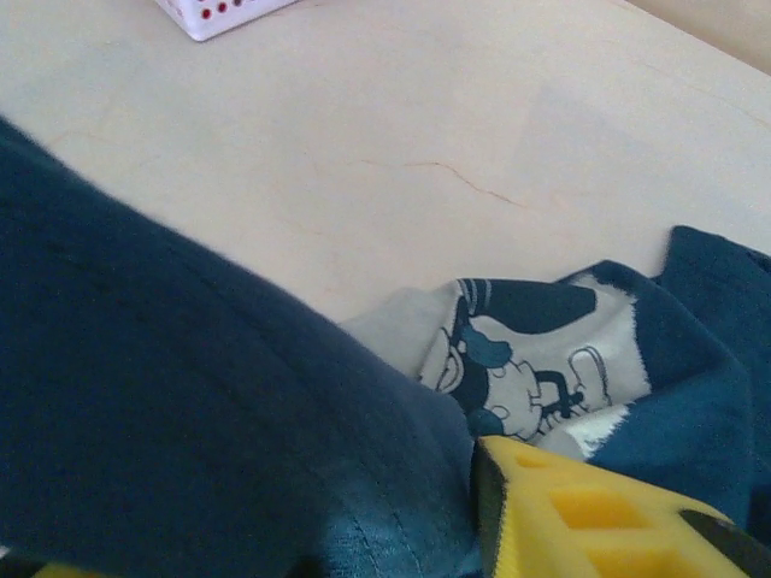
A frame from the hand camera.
Operator: Q: fingertip offset to the navy cloth at (196, 428) in gripper frame? Round it.
Robot: Left by 0.02 meters, up by 0.03 meters, back by 0.03 meters
